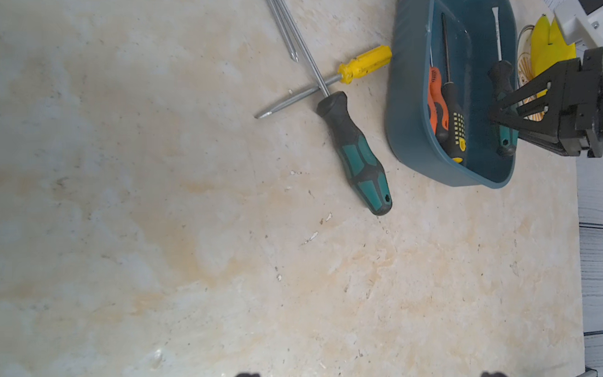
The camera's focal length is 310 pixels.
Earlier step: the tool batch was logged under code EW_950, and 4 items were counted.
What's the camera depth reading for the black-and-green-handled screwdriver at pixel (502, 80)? Depth: 11.8in.
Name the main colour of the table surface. Beige
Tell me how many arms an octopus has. An octopus has eight arms.
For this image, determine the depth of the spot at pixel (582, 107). Close to 8.5in.
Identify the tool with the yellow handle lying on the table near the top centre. It is a screwdriver.
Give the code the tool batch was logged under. The tool batch was logged under code EW_950.
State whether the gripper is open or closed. The gripper is open.
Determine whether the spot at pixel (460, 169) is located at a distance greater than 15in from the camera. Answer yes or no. No.
